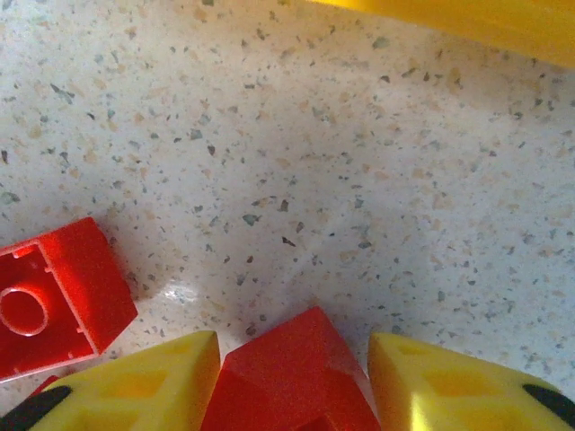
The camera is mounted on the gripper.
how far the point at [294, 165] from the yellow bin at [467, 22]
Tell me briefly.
About 49mm.

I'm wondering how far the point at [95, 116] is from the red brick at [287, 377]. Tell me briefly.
roughly 83mm

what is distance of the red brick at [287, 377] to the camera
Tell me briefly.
The camera is 82mm from the red brick at [287, 377].

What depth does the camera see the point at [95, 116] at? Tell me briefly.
Depth: 93mm.

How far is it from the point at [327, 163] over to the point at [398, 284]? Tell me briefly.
roughly 39mm

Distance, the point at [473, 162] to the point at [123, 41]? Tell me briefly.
Straight line: 93mm.

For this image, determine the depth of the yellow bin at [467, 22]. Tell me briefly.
I'd say 55mm.

